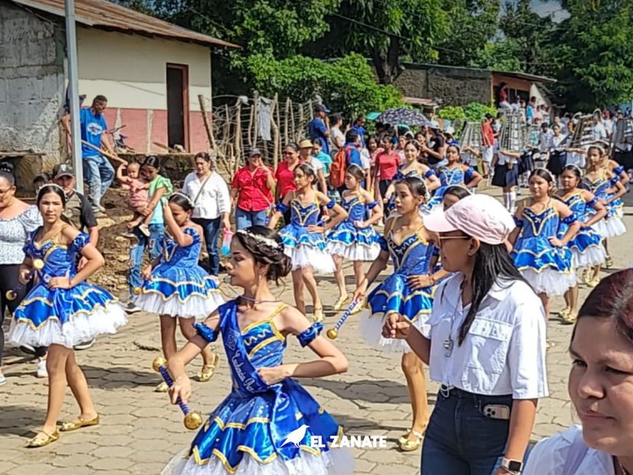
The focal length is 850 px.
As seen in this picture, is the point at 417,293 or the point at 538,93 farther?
the point at 538,93

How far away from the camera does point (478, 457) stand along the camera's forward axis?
3.31 m

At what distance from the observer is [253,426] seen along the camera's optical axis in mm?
4010

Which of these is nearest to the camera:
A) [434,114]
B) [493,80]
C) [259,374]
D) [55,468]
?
[259,374]

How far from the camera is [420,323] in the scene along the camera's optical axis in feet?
20.0

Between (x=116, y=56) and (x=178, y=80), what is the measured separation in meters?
3.05

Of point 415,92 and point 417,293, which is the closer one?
point 417,293

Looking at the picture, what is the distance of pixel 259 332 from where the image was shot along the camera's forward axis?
167 inches

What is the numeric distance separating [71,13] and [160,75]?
8.22 meters

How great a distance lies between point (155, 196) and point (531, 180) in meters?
4.68

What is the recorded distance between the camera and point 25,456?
20.5 feet

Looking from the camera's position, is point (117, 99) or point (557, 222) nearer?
point (557, 222)

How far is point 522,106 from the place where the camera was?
106 feet

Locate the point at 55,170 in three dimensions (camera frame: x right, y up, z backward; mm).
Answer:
(-3324, 850, -10829)

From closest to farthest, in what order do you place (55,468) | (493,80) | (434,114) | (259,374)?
1. (259,374)
2. (55,468)
3. (434,114)
4. (493,80)

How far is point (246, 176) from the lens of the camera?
12.5m

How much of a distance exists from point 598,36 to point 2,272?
135ft

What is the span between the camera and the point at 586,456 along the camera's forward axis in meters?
1.93

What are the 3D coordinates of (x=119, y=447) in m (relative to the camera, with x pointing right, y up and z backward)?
(-1.47, -1.57, -6.33)

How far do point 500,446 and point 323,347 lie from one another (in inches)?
46.9

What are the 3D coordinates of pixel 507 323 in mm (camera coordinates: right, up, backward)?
(764, -344, -3358)

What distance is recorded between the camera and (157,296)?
7641 mm

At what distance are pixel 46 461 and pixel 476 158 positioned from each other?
17290 mm
